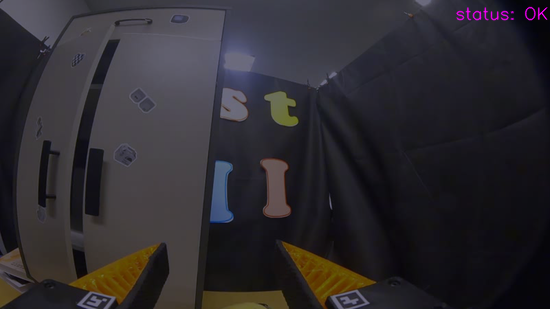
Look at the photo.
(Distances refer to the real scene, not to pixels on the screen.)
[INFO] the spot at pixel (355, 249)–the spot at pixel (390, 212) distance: 26.3cm.
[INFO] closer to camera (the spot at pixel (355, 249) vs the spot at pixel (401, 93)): The spot at pixel (401, 93).
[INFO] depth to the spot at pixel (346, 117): 111.3cm.
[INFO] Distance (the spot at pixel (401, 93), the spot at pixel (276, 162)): 67.1cm.
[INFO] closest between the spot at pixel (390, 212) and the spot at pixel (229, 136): The spot at pixel (390, 212).
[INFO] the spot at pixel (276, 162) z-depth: 105.5cm.
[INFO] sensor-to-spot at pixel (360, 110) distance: 100.2cm.
